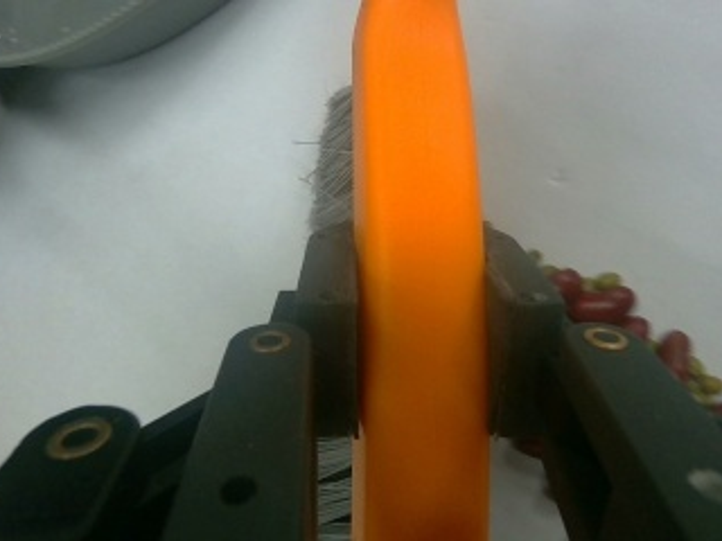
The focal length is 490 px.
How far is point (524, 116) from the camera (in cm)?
14.2
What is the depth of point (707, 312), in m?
0.116
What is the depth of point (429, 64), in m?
0.085
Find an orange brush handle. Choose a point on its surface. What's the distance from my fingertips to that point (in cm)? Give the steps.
Where the fingertips would meet: at (410, 298), depth ≈ 11.2 cm
Orange brush handle: at (420, 469), depth ≈ 7.9 cm
Ahead = object depth − fingertip depth = 7.9 − 11.2 = -3.3 cm
Right of the fingertips ≈ -0.1 cm
Down from the fingertips ≈ 2.6 cm
Distance = √(ahead² + right² + down²) = √((-3.3)² + (-0.1)² + 2.6²) = 4.2 cm
